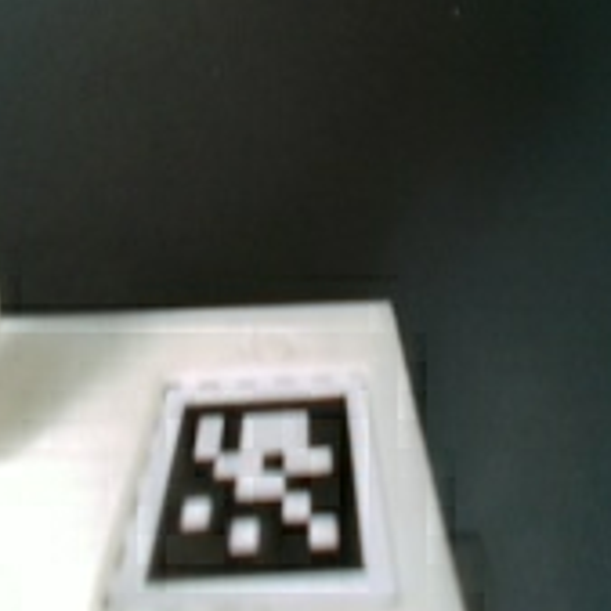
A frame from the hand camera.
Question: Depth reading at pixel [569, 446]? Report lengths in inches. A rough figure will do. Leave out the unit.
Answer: 5

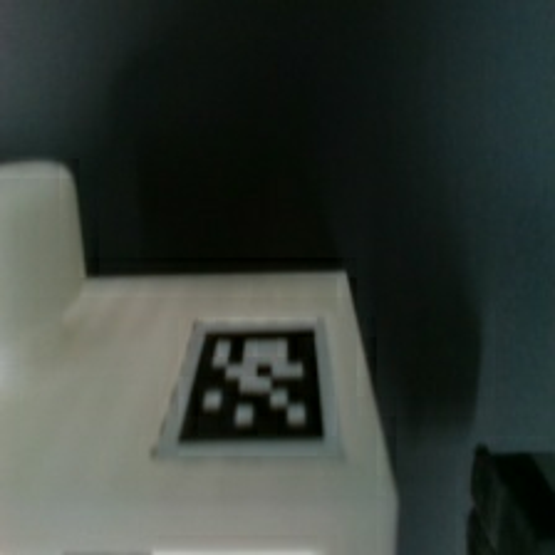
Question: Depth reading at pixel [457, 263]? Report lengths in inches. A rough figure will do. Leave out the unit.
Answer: 3

